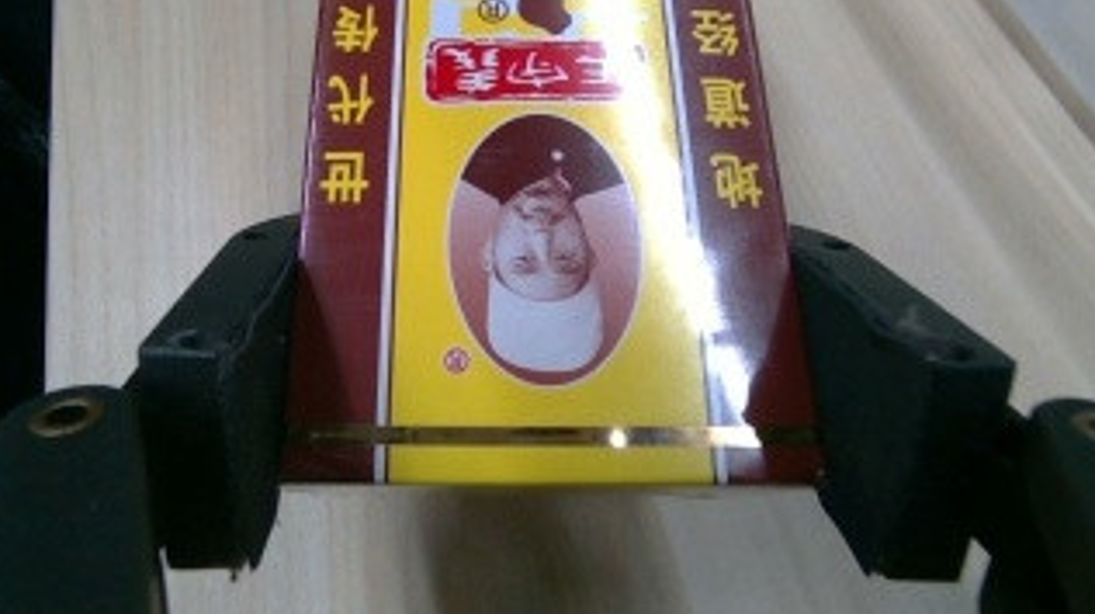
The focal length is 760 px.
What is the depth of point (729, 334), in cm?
8.1
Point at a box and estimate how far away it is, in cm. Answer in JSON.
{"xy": [545, 331], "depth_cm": 8.1}
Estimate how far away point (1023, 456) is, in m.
0.06
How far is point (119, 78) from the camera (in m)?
0.17
